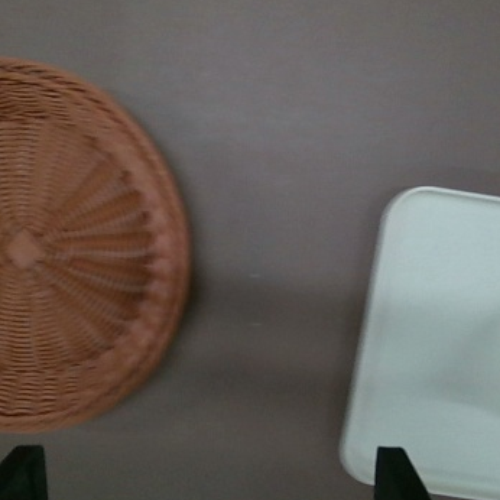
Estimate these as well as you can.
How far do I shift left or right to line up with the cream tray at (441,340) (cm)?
Right: 17.3cm.

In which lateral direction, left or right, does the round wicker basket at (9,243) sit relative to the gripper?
Left.

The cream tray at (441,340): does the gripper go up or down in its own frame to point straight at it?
Down.

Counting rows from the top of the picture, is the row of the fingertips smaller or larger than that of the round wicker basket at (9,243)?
Larger.

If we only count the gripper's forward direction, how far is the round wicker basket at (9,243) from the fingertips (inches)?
About 12.7in.

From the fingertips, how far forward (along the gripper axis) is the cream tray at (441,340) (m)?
About 0.314m.

